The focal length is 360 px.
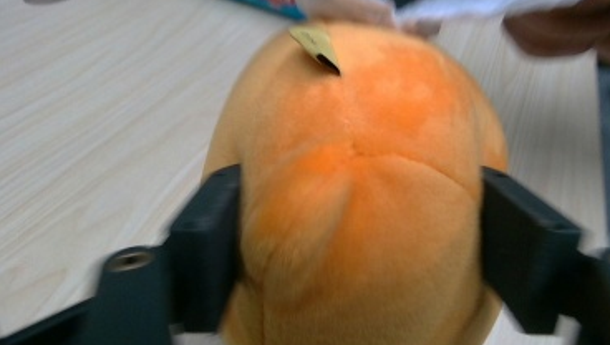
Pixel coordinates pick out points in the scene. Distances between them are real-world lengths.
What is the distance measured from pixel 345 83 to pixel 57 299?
16.9cm

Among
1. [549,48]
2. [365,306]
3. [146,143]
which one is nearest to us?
[365,306]

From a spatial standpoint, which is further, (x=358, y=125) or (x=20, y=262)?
(x=20, y=262)

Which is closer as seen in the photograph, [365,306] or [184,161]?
[365,306]

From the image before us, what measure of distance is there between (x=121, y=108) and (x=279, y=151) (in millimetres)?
222

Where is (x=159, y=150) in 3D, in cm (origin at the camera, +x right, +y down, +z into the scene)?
(-9.0, -1.4, 22.8)

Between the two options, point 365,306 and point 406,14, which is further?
point 406,14

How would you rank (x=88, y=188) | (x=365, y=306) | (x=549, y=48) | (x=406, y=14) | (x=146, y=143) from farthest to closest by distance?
(x=146, y=143), (x=88, y=188), (x=549, y=48), (x=406, y=14), (x=365, y=306)

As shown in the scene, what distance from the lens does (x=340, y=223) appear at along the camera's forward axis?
6.5cm

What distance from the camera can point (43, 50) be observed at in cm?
30.8

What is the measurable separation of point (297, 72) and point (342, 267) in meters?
0.04

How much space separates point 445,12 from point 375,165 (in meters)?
0.07

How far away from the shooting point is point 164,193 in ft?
0.68

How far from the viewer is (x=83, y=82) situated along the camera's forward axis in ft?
0.91

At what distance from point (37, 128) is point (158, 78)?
3.33 inches

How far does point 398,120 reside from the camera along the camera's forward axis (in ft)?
0.23

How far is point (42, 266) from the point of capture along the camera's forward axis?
178 millimetres

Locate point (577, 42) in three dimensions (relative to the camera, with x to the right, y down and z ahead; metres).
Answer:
(0.129, -0.062, 0.161)

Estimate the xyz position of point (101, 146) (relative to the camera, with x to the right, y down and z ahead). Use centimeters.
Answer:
(-12.7, -1.6, 23.1)

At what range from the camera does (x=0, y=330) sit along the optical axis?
0.522 feet

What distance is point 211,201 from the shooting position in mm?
74

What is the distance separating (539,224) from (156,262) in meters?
0.07

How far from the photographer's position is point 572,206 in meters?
0.19
